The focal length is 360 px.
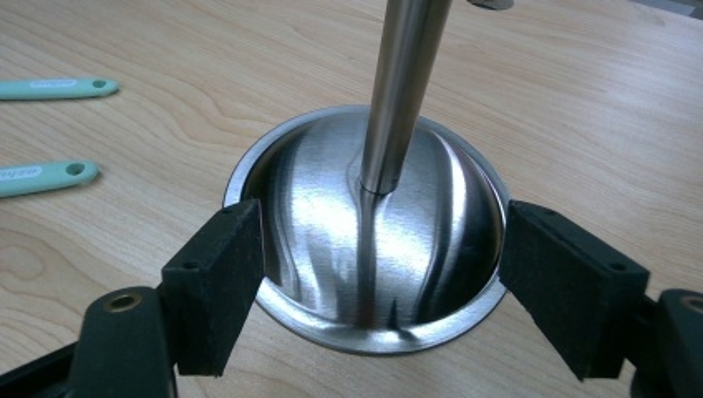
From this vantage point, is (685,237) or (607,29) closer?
(685,237)

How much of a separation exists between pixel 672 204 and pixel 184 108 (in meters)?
0.28

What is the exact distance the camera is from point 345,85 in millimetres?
240

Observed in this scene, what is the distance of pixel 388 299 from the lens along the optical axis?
0.488 ft

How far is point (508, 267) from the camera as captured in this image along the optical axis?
9.9 centimetres

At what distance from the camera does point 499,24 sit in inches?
12.14

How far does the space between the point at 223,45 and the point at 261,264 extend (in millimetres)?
216

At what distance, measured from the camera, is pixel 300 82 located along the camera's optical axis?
9.42 inches

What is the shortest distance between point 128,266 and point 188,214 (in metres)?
0.03

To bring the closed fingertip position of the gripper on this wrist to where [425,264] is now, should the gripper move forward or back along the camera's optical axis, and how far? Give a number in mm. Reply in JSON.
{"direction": "forward", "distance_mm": 46}

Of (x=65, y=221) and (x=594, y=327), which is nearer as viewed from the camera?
(x=594, y=327)

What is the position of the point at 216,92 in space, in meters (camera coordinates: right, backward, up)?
(-0.084, -0.227, 0.068)

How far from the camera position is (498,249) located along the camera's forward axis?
0.549 ft

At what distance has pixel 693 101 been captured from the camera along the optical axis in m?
0.26

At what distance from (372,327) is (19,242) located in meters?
0.16

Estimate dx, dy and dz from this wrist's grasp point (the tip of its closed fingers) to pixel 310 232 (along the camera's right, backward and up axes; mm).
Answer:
(-27, -51, -7)

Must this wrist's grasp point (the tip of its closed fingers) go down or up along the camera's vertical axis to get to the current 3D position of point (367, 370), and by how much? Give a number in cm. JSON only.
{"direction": "down", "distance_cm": 5.7}

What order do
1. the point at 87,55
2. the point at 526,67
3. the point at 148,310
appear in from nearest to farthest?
the point at 148,310 → the point at 87,55 → the point at 526,67

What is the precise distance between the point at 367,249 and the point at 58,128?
7.28 inches

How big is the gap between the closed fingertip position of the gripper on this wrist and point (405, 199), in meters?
0.07

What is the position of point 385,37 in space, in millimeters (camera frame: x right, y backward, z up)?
(11, -111, 50)

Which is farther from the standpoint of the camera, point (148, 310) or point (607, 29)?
point (607, 29)

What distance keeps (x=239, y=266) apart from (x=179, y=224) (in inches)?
4.08

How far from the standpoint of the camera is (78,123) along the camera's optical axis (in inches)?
7.96

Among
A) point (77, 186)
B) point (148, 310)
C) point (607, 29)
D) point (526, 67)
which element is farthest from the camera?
point (607, 29)

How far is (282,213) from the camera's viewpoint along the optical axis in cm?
16.8

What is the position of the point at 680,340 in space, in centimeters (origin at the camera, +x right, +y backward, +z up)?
(5.1, -5.5, -2.2)
